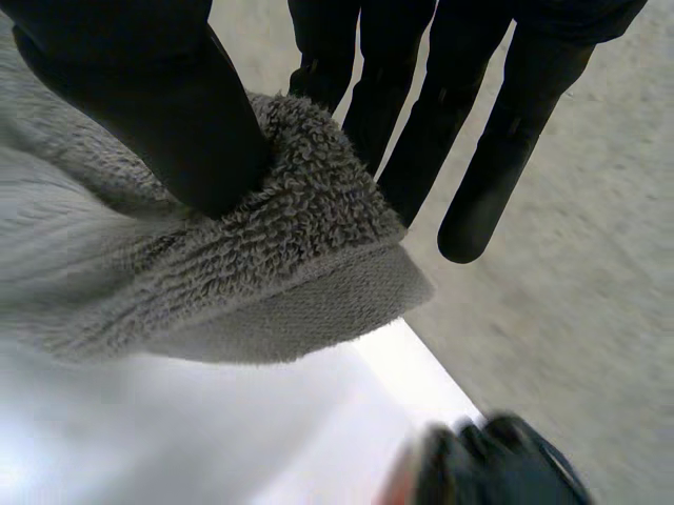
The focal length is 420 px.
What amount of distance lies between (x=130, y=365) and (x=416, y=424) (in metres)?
0.344

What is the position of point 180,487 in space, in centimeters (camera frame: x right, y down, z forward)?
(-10.4, 16.2, 28.0)

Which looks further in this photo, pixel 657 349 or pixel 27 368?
pixel 657 349

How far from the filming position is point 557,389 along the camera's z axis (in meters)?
0.590

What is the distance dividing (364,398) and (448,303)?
243 millimetres

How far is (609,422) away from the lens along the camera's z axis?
1.849 ft

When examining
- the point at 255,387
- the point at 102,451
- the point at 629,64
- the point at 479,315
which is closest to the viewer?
the point at 102,451

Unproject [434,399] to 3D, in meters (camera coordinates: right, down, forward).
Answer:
(0.141, 0.210, 0.577)

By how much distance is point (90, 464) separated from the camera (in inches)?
10.02

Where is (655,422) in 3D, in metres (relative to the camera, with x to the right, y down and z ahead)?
(0.422, 0.227, 0.539)

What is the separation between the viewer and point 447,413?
570mm

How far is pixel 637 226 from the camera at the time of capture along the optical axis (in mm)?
522

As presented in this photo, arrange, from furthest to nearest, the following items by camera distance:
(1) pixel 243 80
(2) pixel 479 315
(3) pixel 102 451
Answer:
(1) pixel 243 80, (2) pixel 479 315, (3) pixel 102 451

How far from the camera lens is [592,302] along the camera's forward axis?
556 millimetres

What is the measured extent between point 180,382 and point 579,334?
1.702 ft

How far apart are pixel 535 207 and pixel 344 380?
1.162ft

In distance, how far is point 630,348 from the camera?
1.777ft

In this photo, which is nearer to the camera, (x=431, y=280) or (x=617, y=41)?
(x=617, y=41)

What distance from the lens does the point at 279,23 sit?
732mm

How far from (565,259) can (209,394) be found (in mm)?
488

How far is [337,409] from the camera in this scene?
431 mm

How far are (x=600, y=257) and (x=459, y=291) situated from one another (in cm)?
19.4
